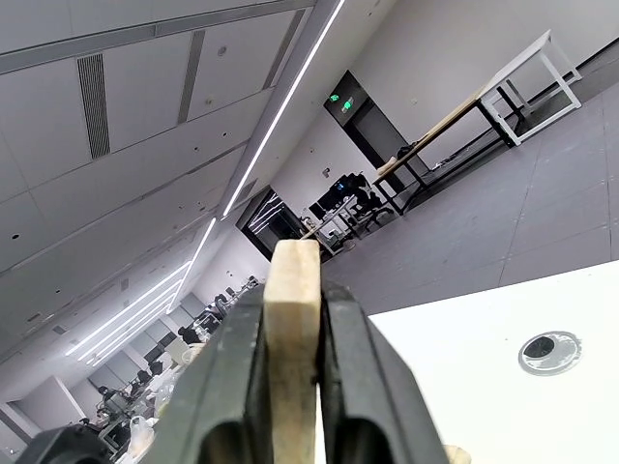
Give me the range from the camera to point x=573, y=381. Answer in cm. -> 26.1 cm.
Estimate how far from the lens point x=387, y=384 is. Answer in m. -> About 0.060 m from the camera.
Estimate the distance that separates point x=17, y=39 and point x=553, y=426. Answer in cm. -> approx 231.3 cm
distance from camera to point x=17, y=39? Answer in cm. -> Around 137.3 cm.
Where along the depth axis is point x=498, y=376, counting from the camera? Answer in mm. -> Approximately 322 mm.
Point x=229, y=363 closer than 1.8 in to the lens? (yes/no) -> No.
